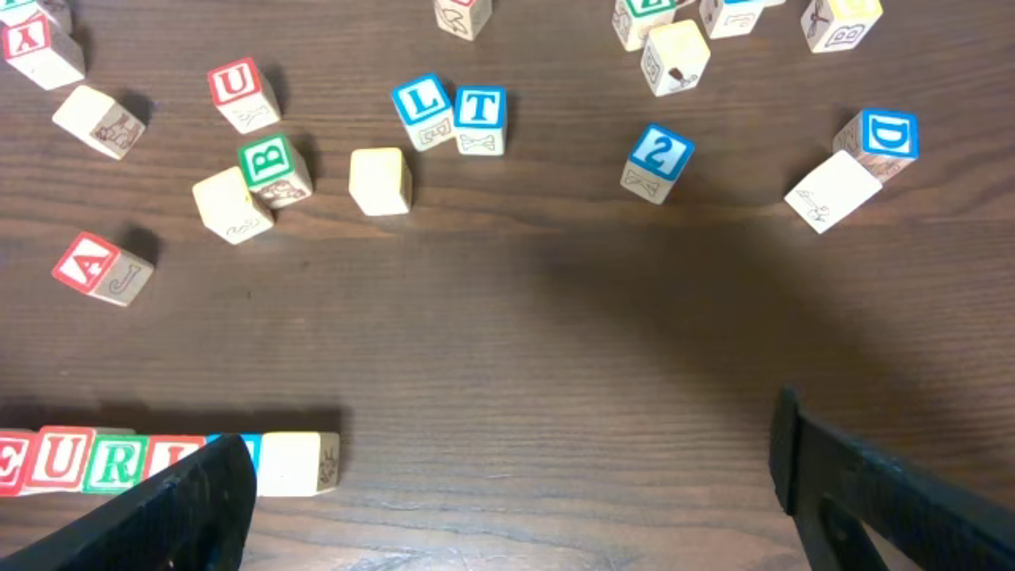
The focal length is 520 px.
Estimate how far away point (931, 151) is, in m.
0.32
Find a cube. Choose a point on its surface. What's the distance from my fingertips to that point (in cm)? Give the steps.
Where the fingertips would meet: at (501, 472), depth ≈ 9.5 cm
Cube: at (660, 156), depth ≈ 29.5 cm
Ahead = object depth - fingertip depth = 29.5 - 9.5 = 20.0 cm
Right of the fingertips ≈ 9.1 cm
Down from the fingertips ≈ -10.8 cm
Straight-line distance = √(ahead² + right² + down²) = √(20.0² + 9.1² + (-10.8)²) = 24.5 cm
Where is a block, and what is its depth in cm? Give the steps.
Location: (245, 102)
Edge pixels: (216, 106), (270, 86)
Size in the image = √((270 - 216)² + (106 - 86)²) = 58 px
Real size ≈ 3.5 cm
Distance from the camera = focal length × real size / size in the image = 520 × 3.5 / 58 = 31.4 cm
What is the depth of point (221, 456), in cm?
8.2
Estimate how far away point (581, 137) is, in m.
0.34
